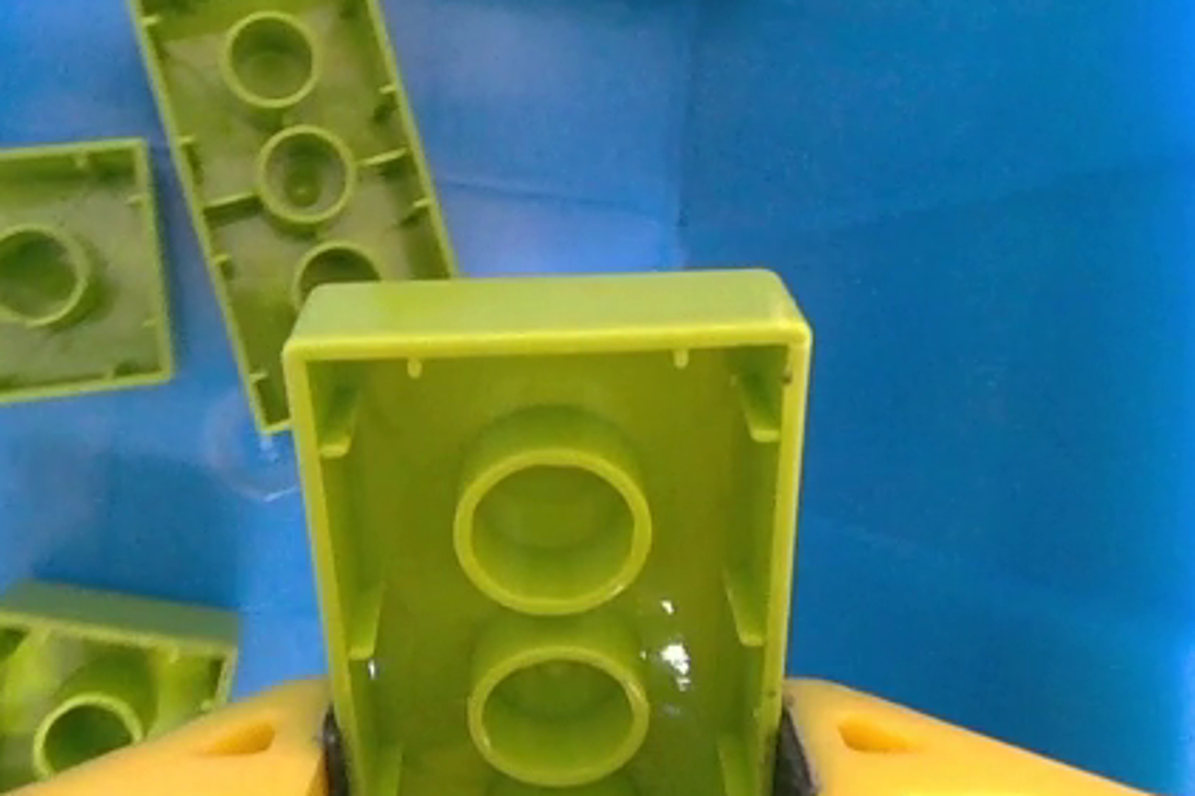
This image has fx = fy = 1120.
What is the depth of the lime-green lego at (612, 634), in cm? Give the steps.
Actual size ≈ 3.1 cm
Edge pixels: (327, 634), (782, 634)
Size in the image = 782 - 327 = 455 px
Distance = focal length · actual size / size in the image = 1120 · 3.1 / 455 = 7.6 cm
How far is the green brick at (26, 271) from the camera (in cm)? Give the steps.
Actual size ≈ 3.2 cm
Edge pixels: (13, 152), (40, 394)
Size in the image = √((40 - 13)² + (394 - 152)²) = 244 px
Distance = focal length · actual size / size in the image = 1120 · 3.2 / 244 = 14.7 cm
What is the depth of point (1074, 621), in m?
0.090
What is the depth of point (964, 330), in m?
0.108
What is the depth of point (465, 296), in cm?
7.6
